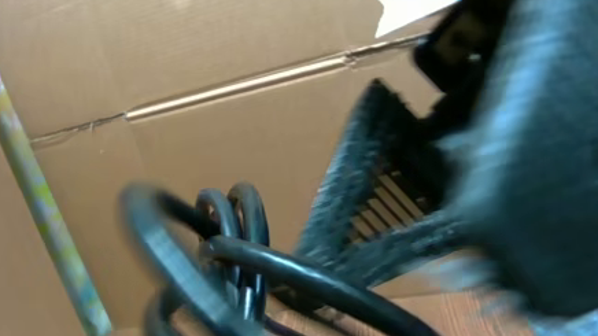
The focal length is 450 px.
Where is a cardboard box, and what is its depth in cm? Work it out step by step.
Pixel: (185, 82)
Endpoints: (42, 164), (382, 11)
Span in the image = √((382 - 42)² + (164 - 11)²) = 373 px
Physical span ≈ 64.9 cm
Depth = focal length × physical span / span in the image = 450 × 64.9 / 373 = 78.3 cm
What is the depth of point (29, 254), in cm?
80.7
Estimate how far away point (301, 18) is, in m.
0.654
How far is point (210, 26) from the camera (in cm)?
68.4
